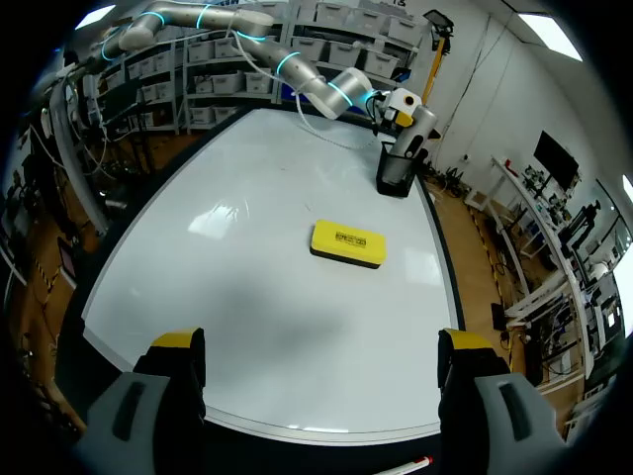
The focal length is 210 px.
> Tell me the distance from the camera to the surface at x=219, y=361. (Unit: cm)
18.6
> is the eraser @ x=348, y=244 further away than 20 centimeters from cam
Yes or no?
Yes
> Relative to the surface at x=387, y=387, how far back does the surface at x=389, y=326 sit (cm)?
5.3
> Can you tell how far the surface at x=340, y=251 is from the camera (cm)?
28.5
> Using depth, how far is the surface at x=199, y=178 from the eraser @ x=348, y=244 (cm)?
33.1
